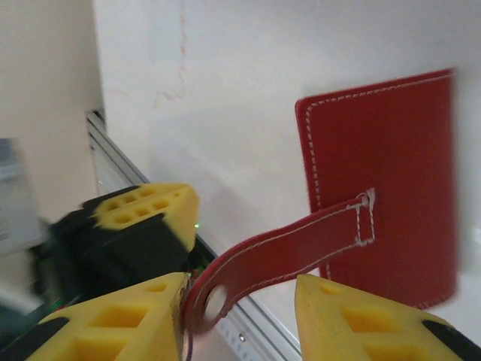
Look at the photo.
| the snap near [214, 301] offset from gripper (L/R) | 9 mm to the left |
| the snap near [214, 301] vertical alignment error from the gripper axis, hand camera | 6 mm down |
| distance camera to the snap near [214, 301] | 95 mm |
